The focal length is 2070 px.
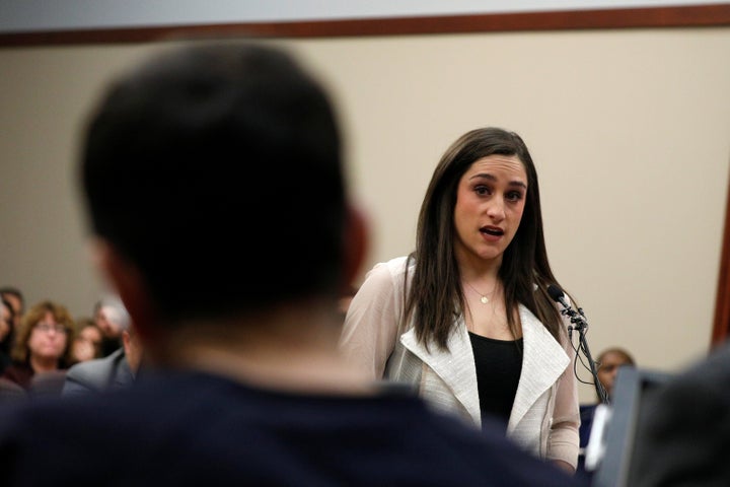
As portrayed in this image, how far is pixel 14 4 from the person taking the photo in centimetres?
1448

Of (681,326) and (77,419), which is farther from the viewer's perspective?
(681,326)

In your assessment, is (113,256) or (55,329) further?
(55,329)

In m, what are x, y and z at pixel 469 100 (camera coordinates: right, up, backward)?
(0.62, 0.84, -12.30)

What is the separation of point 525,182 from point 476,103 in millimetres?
6970

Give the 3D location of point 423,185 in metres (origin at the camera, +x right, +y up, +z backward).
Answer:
(0.35, 0.35, -12.48)

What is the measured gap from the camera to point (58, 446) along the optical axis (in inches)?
51.8

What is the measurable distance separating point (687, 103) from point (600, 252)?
0.96m

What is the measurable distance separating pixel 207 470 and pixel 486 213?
388 centimetres

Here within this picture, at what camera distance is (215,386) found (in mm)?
1363

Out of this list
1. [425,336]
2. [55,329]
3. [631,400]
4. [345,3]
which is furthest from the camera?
[345,3]

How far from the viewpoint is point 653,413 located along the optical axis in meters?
1.47

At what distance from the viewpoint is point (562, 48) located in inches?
468

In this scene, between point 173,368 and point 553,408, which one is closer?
point 173,368

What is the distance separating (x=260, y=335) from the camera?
1451 mm

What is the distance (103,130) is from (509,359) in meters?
3.52

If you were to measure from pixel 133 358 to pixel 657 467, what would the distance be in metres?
4.50

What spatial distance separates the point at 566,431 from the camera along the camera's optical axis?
5.20 m

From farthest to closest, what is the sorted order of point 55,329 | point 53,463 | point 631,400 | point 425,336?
1. point 55,329
2. point 425,336
3. point 631,400
4. point 53,463

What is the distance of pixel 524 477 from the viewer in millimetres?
1462

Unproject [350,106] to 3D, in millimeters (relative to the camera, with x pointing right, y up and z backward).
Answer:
(-91, 854, -12891)

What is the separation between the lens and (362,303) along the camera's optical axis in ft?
16.0

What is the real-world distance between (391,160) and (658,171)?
1810 millimetres
